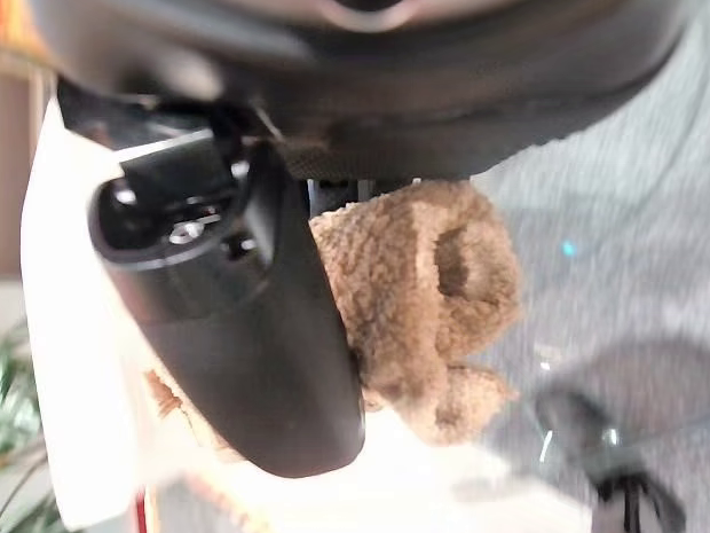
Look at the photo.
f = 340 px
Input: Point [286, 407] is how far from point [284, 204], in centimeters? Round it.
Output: ~4 centimetres
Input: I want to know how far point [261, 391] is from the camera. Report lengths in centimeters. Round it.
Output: ~7 centimetres
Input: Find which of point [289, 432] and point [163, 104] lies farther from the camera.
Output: Point [289, 432]
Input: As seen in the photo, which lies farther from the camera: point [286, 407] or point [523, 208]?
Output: Point [523, 208]
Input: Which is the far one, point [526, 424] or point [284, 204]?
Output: Point [526, 424]
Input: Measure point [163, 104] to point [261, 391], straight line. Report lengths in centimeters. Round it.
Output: ~5 centimetres
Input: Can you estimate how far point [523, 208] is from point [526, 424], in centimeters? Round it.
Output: ~30 centimetres
